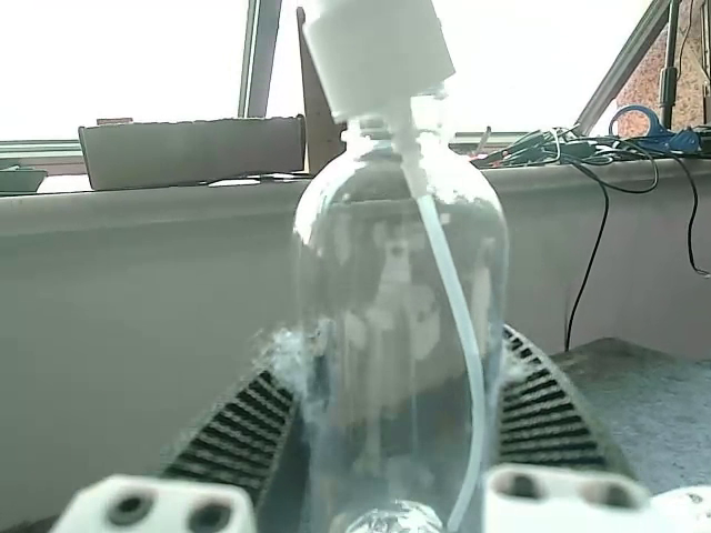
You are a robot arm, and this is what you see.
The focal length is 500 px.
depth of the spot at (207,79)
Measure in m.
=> 0.815 meters
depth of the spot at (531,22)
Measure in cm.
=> 101.0 centimeters
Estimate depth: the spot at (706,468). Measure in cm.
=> 40.0 centimeters
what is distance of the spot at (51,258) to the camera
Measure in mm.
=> 410 millimeters
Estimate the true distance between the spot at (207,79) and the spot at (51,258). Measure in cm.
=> 50.2 centimeters
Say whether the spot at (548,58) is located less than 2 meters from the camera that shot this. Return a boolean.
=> true
